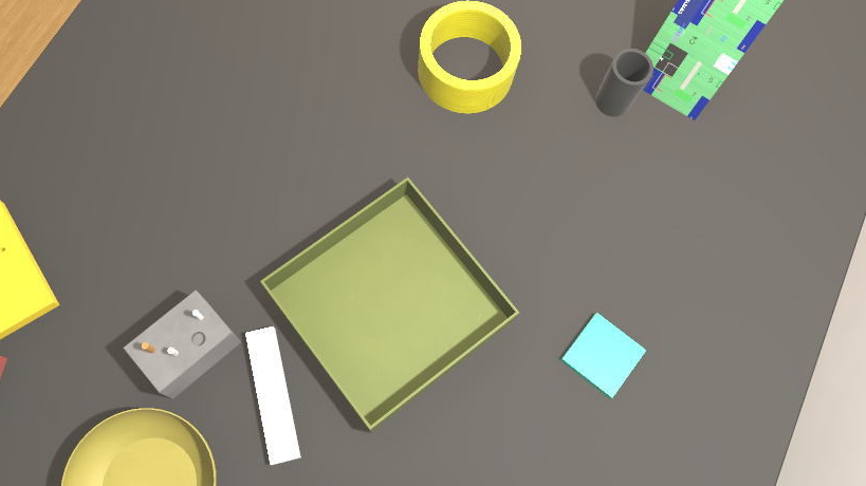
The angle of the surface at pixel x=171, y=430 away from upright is 50 deg.
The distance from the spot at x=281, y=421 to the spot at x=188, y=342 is 0.102 m.
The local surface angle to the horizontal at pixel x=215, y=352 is 89 deg.
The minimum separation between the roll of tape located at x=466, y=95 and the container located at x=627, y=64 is 0.083 m.
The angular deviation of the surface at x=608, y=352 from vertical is 90 deg.
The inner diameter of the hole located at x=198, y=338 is 0.012 m.
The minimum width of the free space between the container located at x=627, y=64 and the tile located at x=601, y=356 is 0.201 m.
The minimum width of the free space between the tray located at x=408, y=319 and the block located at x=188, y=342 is 0.043 m.
